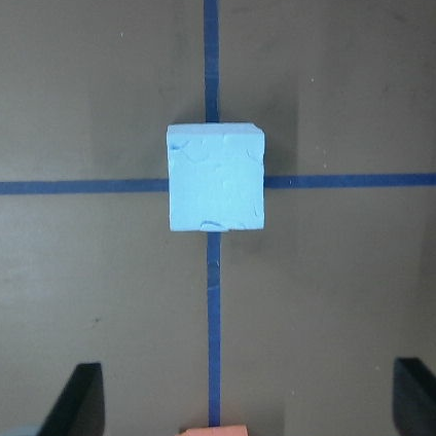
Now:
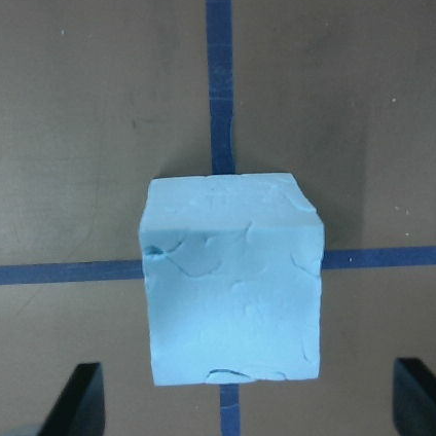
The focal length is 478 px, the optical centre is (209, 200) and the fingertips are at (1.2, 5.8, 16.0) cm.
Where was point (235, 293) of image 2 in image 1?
[217, 173]
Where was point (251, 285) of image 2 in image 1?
[226, 168]
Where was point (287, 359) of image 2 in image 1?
[245, 215]
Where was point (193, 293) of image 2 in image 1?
[194, 172]
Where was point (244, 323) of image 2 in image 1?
[221, 191]
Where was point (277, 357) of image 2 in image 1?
[240, 213]
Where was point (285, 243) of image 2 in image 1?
[244, 143]
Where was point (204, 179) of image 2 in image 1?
[200, 124]
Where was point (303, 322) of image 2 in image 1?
[254, 191]
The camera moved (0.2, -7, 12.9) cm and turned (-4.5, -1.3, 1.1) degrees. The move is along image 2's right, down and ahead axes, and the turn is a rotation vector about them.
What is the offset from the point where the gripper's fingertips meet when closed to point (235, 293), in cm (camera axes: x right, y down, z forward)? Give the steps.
Match in image 1: (217, 173)
Lens distortion: small
Without the rotation = (217, 173) rotated by (4.5, 1.3, -1.1) degrees = (227, 135)
Shift in y = 135 - 293 = -158 px
Pixels from centre = 135 - 200 = -65 px
Depth = (focal length · move down - pixels from centre · move ahead) / shift = (478 · (-7) - (-65) · 12.9) / (-158) = (-3346 - (-838.5)) / (-158) = -2507.5 / (-158) = 15.9 cm
Right of the camera = (x - centre x) · depth / focal length = (235 - 209) · 15.9 / 478 = 0.9 cm
Down from the camera = (y - centre y) · depth / focal length = (293 - 200) · 15.9 / 478 = 3.1 cm
Offset = (right, down, depth) - fingertips = (0.9, 3.1, 15.9) - (1.2, 5.8, 16.0) = (-0.3, -2.7, -0.1) cm
If I closed now, would that point be between the fingertips? no
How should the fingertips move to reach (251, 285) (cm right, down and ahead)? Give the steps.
Match in image 1: (226, 168)
Lens distortion: small
Without the rotation = (226, 168) rotated by (4.5, 1.3, -1.1) degrees = (236, 130)
Shift in y = 130 - 285 = -155 px
Pixels from centre = 130 - 200 = -70 px
Depth = (focal length · move down - pixels from centre · move ahead) / shift = (478 · (-7) - (-70) · 12.9) / (-155) = (-3346 - (-903)) / (-155) = -2443 / (-155) = 15.8 cm
Right of the camera = (x - centre x) · depth / focal length = (251 - 209) · 15.8 / 478 = 1.4 cm
Down from the camera = (y - centre y) · depth / focal length = (285 - 200) · 15.8 / 478 = 2.8 cm
Offset = (right, down, depth) - fingertips = (1.4, 2.8, 15.8) - (1.2, 5.8, 16.0) = (0.2, -3.0, -0.2) cm
If I closed now, would that point be between the fingertips? no
